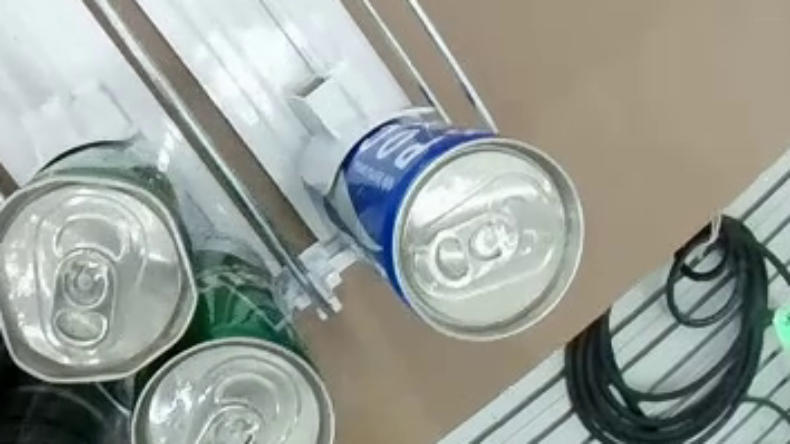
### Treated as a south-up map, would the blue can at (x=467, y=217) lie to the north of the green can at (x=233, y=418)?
no

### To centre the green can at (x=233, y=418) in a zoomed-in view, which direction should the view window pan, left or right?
left

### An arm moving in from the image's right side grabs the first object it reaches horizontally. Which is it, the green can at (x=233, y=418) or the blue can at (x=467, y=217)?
the blue can

